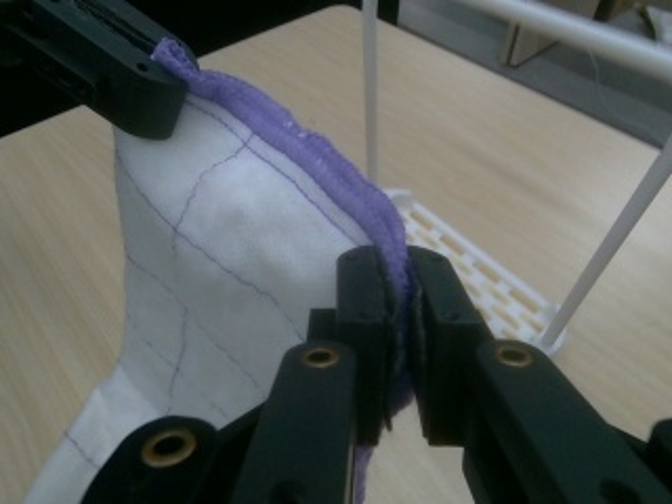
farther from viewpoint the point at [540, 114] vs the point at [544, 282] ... point at [540, 114]
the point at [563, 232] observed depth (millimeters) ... 350
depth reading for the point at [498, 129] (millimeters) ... 432
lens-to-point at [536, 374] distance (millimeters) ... 63
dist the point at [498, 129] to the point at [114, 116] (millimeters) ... 380
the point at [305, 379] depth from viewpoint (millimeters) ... 62
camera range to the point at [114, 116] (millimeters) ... 132
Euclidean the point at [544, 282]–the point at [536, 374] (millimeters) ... 284
